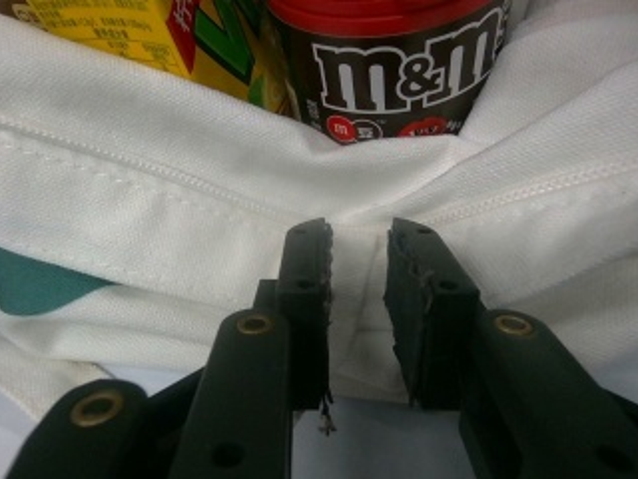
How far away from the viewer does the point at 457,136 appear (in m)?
0.104

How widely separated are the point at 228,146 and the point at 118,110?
0.023 meters

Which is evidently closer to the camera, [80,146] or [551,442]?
[551,442]

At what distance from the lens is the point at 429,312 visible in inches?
2.80

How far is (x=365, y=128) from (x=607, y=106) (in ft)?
0.195

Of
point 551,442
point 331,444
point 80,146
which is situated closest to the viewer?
point 551,442

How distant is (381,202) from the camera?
0.330ft

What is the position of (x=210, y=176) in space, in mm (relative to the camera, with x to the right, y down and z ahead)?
(-24, -14, 94)

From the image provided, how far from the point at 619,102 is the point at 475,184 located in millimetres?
29

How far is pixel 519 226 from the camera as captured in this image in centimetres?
8.8

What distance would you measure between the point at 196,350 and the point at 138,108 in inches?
2.23

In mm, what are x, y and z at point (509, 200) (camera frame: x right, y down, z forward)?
(39, -8, 89)

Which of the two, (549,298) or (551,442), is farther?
(549,298)

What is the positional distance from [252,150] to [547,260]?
6.4cm

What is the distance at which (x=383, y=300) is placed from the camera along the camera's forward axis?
0.319 feet

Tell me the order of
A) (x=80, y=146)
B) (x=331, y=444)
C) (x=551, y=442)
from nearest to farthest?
(x=551, y=442) < (x=80, y=146) < (x=331, y=444)

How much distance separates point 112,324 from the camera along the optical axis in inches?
3.95

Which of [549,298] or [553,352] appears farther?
[549,298]

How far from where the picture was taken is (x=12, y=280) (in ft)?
0.368

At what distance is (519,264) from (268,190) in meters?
0.056

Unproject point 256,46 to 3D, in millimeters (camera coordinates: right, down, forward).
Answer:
(-19, -59, 132)

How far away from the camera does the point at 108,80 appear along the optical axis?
8.3 centimetres

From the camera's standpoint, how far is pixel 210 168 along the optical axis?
0.306ft
